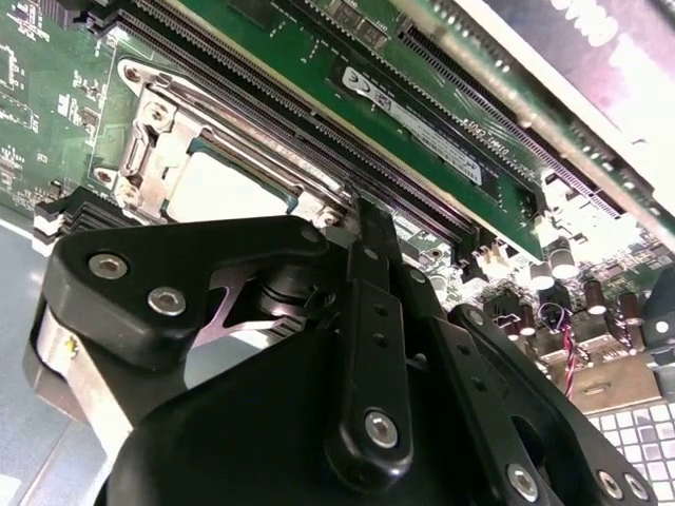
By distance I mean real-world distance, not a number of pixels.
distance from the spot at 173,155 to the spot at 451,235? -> approximately 0.104 meters
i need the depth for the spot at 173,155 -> approximately 0.147 meters
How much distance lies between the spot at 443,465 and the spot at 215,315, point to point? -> approximately 0.056 meters
